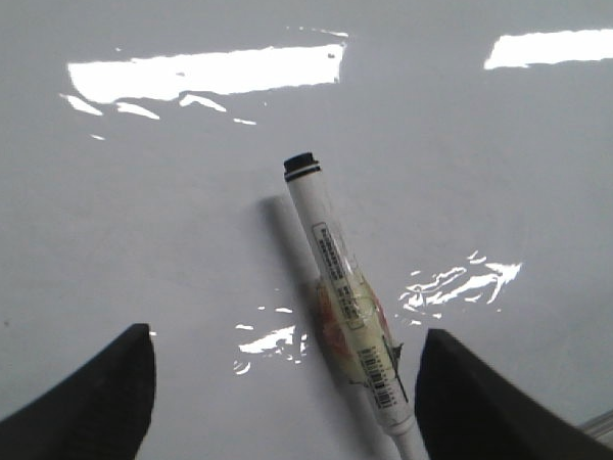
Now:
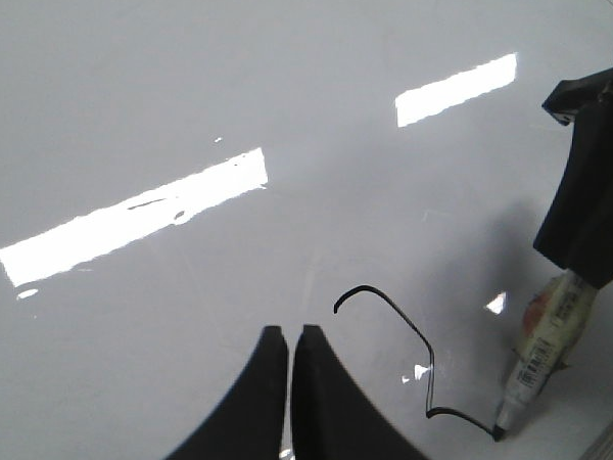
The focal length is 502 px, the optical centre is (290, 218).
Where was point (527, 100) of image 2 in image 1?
out of view
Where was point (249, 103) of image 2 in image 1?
out of view
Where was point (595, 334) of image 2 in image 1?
out of view
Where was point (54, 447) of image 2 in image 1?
[185, 208]
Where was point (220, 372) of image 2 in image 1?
[336, 201]
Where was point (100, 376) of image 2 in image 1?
[234, 164]
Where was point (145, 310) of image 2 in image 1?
[284, 120]
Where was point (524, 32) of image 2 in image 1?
out of view
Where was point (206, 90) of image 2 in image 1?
out of view
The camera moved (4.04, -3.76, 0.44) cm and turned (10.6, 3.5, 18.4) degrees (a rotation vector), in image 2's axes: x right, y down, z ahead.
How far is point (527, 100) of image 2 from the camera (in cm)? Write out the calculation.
Same point in image 1: out of view, so can't triangulate
Depth ≈ 40.1 cm
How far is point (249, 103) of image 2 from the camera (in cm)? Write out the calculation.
Same point in image 1: out of view, so can't triangulate
Depth ≈ 30.3 cm
